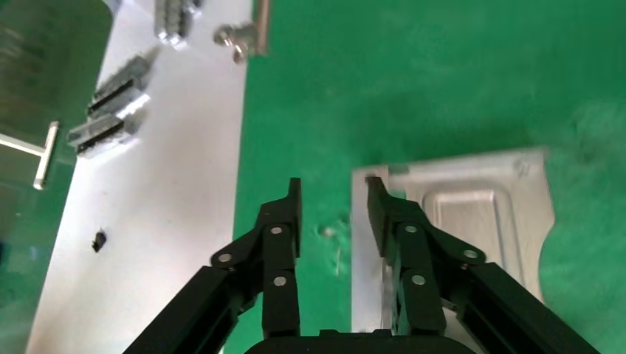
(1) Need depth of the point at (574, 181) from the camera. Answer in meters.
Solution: about 0.187 m
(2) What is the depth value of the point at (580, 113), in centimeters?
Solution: about 19.7 cm
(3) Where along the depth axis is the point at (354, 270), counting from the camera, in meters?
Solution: about 0.221 m
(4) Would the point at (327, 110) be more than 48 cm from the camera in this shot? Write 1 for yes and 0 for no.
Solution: 0
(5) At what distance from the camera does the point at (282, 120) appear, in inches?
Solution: about 11.5 in
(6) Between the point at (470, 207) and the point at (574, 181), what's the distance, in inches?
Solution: about 2.3 in
